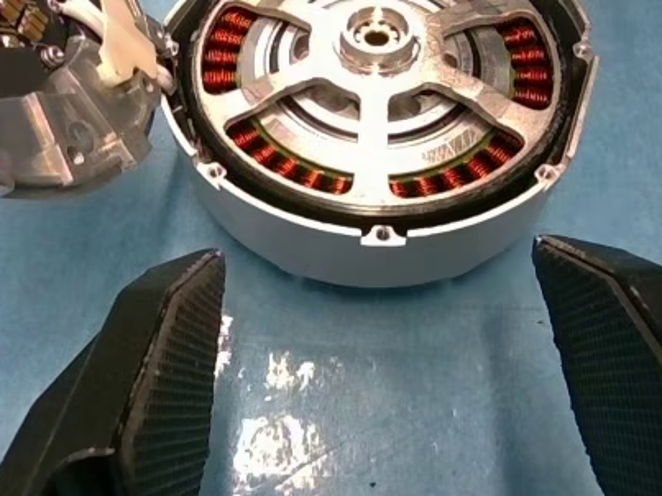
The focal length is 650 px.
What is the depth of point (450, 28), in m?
0.137
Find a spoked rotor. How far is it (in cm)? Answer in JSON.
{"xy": [376, 91], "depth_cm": 12.7}
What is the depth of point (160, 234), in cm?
14.2
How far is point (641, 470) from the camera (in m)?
0.074
